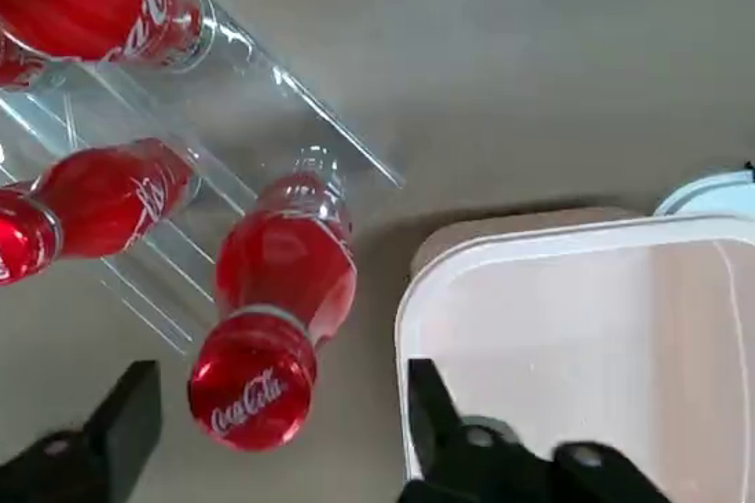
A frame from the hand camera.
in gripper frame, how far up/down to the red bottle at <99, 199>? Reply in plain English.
In gripper coordinates, the vertical correction needed to align with the red bottle at <99, 199> is 3.9 cm up.
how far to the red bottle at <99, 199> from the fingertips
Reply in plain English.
The separation between the fingertips and the red bottle at <99, 199> measures 12.4 cm.
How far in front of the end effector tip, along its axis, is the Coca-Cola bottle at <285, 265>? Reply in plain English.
Along the tool axis, the Coca-Cola bottle at <285, 265> sits beyond the tool tip by 0.8 cm.
